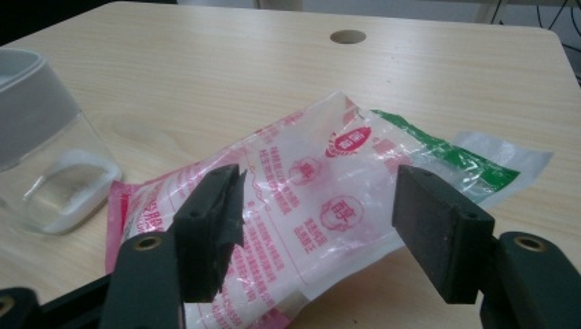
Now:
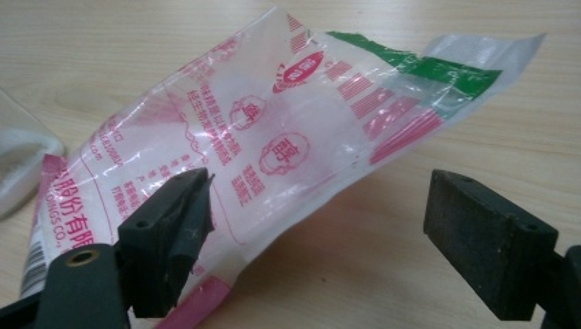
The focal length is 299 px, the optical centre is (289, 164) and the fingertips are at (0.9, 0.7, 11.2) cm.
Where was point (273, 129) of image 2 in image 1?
[329, 190]
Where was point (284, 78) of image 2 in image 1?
[335, 145]
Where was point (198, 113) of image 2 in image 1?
[264, 167]
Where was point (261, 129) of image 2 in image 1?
[317, 188]
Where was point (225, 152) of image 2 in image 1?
[284, 203]
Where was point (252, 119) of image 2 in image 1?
[308, 177]
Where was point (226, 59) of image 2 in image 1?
[293, 127]
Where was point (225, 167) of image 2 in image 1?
[286, 216]
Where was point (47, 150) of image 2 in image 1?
[109, 174]
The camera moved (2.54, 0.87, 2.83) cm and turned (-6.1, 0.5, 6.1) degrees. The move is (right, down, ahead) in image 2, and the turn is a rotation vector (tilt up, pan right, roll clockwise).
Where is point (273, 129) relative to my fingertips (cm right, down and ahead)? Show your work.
Same point in image 1: (329, 190)
Lens distortion: small
Corrected for the turn = (329, 190) rotated by (6.1, -0.5, -6.1) degrees = (327, 154)
Disparity in x = 327 - 273 = 54 px
Pixels from centre = 327 - 289 = 38 px
Depth = (focal length * move right - pixels from centre * move ahead) / disparity = (299 * 2.54 - 38 * 2.83) / 54 = (759.46 - 107.54) / 54 = 651.92 / 54 = 12.1 cm
Right of the camera = (x - centre x) * depth / focal length = (273 - 289) * 12.1 / 299 = -0.6 cm
Down from the camera = (y - centre y) * depth / focal length = (129 - 164) * 12.1 / 299 = -1.4 cm
Offset = (right, down, depth) - fingertips = (-0.6, -1.4, 12.1) - (0.9, 0.7, 11.2) = (-1.5, -2.1, 0.9) cm
Between the fingers? maybe
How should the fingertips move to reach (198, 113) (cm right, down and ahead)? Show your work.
Same point in image 1: (264, 167)
Lens distortion: small
Corrected for the turn = (264, 167) rotated by (6.1, -0.5, -6.1) degrees = (260, 138)
Disparity in x = 260 - 198 = 62 px
Pixels from centre = 260 - 289 = -29 px
Depth = (focal length * move right - pixels from centre * move ahead) / disparity = (299 * 2.54 - (-29) * 2.83) / 62 = (759.46 - (-82.07)) / 62 = 841.53 / 62 = 13.6 cm
Right of the camera = (x - centre x) * depth / focal length = (198 - 289) * 13.6 / 299 = -4.1 cm
Down from the camera = (y - centre y) * depth / focal length = (113 - 164) * 13.6 / 299 = -2.3 cm
Offset = (right, down, depth) - fingertips = (-4.1, -2.3, 13.6) - (0.9, 0.7, 11.2) = (-5.0, -3.0, 2.4) cm
Between the fingers? no
